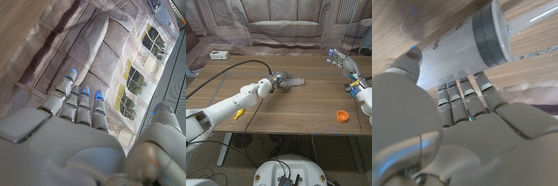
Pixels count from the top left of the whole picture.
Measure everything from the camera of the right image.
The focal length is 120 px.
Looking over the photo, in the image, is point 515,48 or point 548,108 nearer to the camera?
point 515,48

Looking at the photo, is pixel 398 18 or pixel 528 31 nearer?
pixel 398 18

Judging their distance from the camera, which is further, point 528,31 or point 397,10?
point 528,31

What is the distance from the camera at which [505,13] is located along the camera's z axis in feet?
0.390

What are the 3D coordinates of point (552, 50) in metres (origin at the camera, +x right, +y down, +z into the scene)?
(0.145, -0.065, 0.214)

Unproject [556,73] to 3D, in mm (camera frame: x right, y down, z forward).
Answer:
(251, -49, 355)

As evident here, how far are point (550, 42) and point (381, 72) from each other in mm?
298

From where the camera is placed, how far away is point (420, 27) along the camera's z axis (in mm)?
122

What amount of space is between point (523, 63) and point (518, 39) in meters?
0.101

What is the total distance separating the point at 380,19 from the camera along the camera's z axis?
10.4cm

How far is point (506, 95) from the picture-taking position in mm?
485

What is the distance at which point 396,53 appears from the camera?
16.5cm

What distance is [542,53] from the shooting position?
0.219 meters

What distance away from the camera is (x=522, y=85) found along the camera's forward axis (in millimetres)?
465

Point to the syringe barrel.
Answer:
(460, 46)

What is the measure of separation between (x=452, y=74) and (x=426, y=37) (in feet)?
0.183

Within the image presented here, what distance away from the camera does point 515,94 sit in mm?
468
